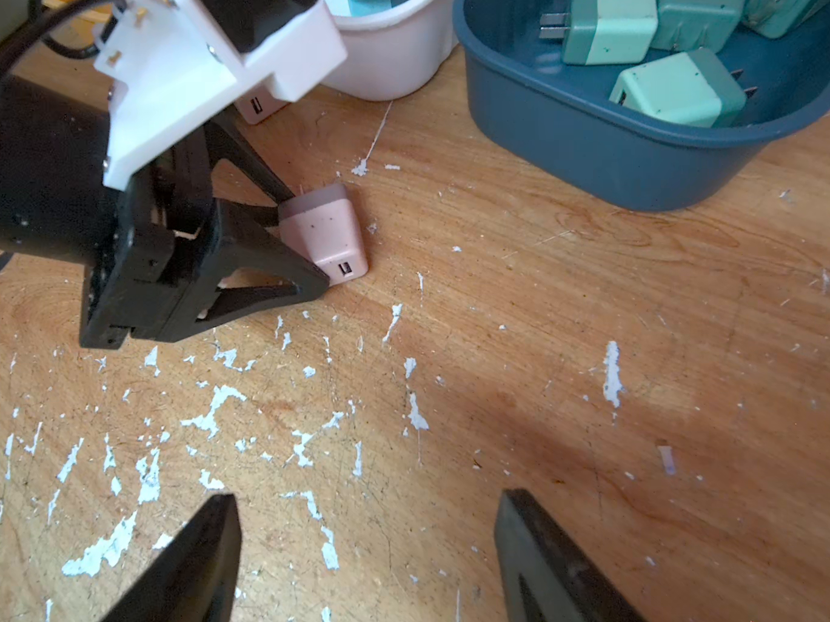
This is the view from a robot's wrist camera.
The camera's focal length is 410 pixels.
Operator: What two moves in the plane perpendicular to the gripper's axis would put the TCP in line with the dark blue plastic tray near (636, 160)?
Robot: right by 0.116 m, up by 0.052 m
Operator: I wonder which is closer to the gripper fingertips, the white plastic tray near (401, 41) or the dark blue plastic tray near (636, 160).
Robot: the dark blue plastic tray
